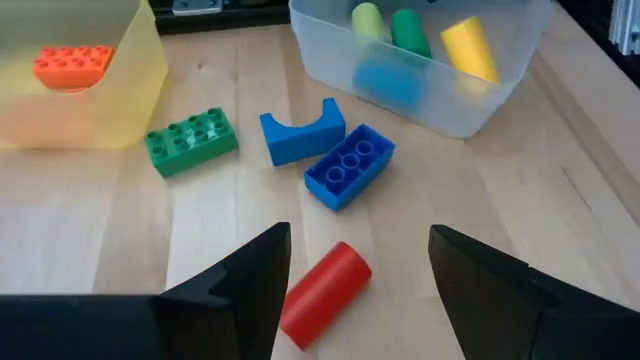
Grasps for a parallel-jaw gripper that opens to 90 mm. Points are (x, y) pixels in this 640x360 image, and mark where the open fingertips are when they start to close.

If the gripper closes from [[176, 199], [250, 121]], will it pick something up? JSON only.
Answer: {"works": false, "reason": "slips"}

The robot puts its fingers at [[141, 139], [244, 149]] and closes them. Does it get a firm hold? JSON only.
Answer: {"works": false, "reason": "blocked"}

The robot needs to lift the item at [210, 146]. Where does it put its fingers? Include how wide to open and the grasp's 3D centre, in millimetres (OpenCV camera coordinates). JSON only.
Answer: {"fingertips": [[151, 184], [226, 109]], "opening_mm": 88, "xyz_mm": [-106, -32, 261]}

